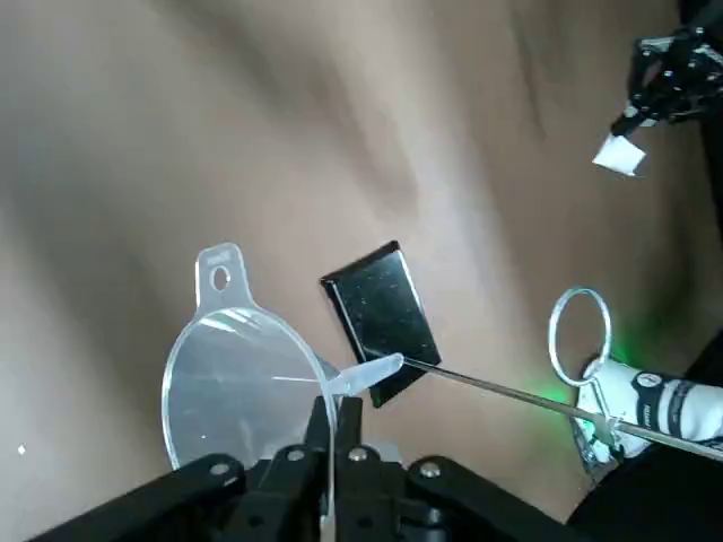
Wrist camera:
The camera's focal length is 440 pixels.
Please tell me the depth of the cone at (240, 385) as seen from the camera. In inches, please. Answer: 8.1 inches
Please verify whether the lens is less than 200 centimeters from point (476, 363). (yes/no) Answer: yes
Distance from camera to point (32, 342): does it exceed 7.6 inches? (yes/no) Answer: yes
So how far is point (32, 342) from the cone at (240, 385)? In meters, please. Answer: 0.352 meters
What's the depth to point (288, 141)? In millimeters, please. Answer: 559 millimeters
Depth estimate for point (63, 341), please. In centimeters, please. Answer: 44.4 centimeters
